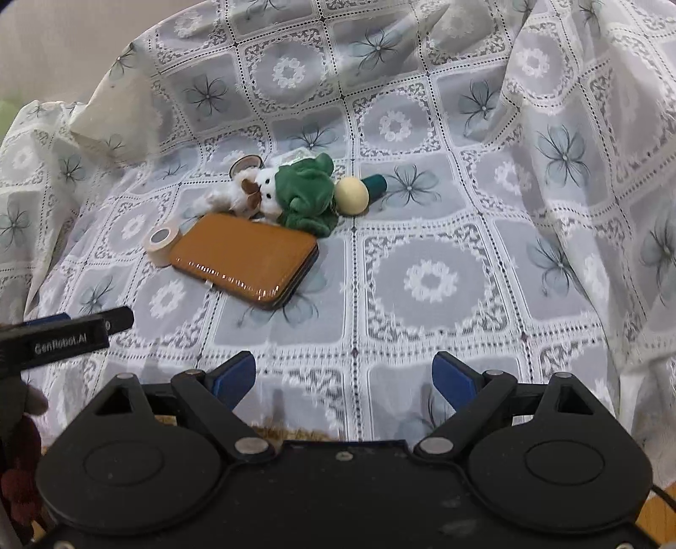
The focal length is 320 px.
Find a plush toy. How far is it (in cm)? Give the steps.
Location: (303, 183)
Endpoints: (277, 198), (333, 194)
Size in pixels = √((333 − 277)² + (198 − 194)²) = 56 px
True size ≈ 5.1 cm
Distance = focal length × true size / size in pixels = 320 × 5.1 / 56 = 29.1 cm
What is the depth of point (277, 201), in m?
0.28
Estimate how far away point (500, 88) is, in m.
0.31
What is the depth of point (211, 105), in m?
0.37
